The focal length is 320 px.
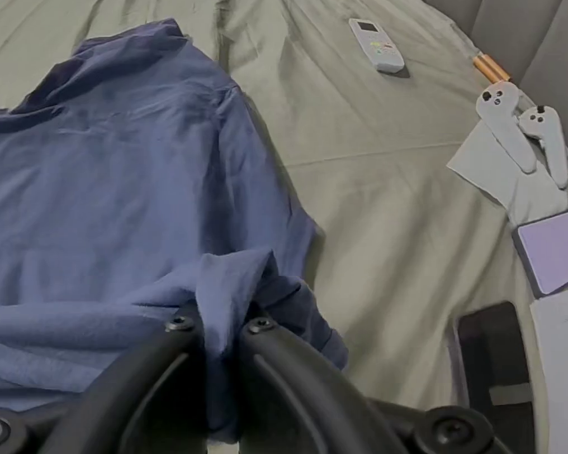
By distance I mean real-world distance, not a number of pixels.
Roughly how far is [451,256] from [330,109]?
186 mm

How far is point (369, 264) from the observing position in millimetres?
235

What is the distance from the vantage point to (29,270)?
0.592 ft

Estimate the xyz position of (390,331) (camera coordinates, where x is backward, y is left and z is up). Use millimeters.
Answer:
(-212, -75, -74)

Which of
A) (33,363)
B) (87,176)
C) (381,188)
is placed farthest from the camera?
(381,188)

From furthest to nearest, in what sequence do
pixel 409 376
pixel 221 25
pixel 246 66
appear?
pixel 221 25 → pixel 246 66 → pixel 409 376

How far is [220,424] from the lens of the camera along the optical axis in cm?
9.3

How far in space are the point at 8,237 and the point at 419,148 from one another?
38.8 centimetres

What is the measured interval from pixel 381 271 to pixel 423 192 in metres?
0.096

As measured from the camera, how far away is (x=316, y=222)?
0.245m

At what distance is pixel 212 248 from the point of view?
0.210m

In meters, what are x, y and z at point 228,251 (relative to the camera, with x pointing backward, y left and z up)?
(-0.216, 0.038, -0.017)

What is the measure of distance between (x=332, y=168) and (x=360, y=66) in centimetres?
18.9

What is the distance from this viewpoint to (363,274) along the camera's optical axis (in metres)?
0.229

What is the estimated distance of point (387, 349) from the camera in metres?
0.205

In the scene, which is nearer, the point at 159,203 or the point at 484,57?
the point at 159,203

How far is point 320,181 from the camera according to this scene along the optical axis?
0.266 metres

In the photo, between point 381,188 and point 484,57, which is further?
point 484,57

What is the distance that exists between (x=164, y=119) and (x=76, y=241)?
135mm

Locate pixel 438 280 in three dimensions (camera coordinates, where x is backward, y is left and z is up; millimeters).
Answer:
(-237, -123, -45)

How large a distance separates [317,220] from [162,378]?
190mm

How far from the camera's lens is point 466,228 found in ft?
0.872

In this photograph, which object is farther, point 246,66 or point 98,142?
point 246,66
